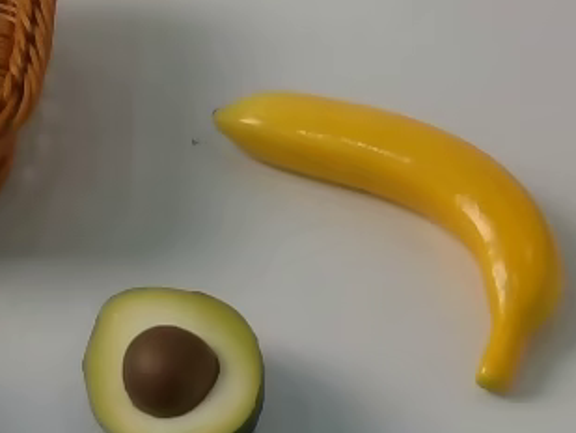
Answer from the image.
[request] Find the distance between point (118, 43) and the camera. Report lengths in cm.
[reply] 60.4 cm.
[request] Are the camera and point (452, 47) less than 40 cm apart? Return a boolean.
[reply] False
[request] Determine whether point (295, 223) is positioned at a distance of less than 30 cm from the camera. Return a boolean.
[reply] False
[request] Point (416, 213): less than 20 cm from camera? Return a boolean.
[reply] False
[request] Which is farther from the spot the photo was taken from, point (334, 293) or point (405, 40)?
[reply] Point (405, 40).
